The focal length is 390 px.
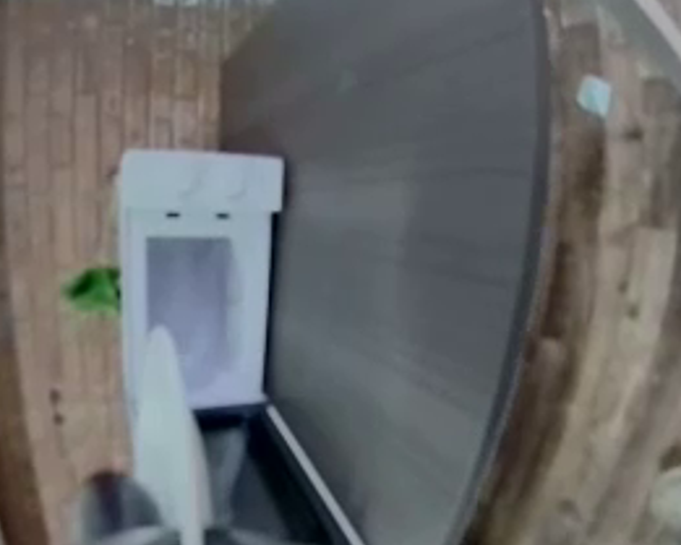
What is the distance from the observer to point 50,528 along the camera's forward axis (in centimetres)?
77.8

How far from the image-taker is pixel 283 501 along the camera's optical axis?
47.1 cm

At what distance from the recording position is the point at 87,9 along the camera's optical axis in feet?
2.40

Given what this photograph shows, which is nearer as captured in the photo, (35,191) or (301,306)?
(301,306)

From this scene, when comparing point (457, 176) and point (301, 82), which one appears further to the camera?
point (301, 82)

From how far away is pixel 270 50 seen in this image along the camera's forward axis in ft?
2.17

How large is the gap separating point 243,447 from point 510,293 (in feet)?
1.50

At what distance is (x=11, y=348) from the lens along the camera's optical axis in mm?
705

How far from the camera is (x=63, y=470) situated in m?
0.79

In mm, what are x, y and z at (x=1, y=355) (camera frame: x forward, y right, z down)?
(691, -801, 181)

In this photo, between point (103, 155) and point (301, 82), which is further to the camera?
point (103, 155)

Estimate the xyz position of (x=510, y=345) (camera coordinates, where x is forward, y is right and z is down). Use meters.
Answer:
(0.303, 0.129, 0.050)

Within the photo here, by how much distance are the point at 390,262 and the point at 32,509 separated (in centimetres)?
116.6

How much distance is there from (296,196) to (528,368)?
80.5 cm

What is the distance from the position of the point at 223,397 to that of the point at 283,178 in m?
0.38

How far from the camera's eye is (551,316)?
102.1 centimetres

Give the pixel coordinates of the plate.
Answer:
(165, 441)

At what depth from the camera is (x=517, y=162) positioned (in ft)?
0.98
